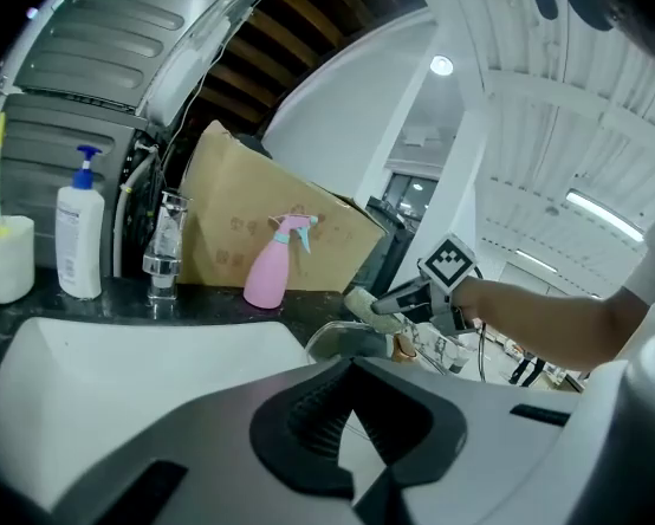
Which one's nearer, point (339,302) or point (277,331)?
point (277,331)
distance camera point (477,149)
Measure in m.
1.097
How much distance lies between point (454,161) and point (477,149), point to point in m?
0.240
From where this photo was taken, how far away is point (454,161) in m?
1.226
Which has the larger distance to the camera, point (222,266) or point (324,229)?
point (324,229)
How far back from the lens is point (404,163) in m?
4.215
